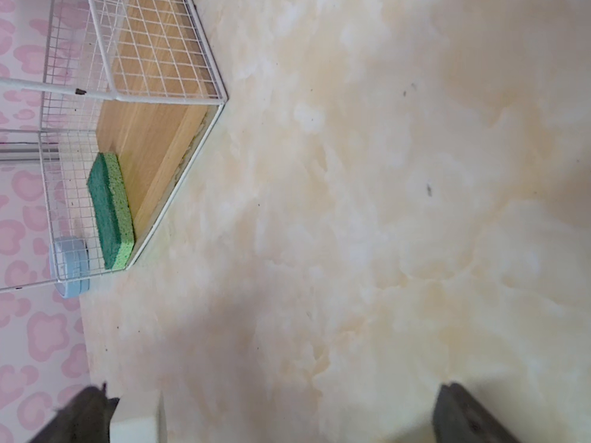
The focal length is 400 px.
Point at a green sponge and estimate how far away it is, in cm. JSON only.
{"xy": [107, 184], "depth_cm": 46.1}
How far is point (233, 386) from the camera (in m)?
0.311
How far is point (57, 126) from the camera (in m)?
0.872
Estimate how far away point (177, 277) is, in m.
0.389
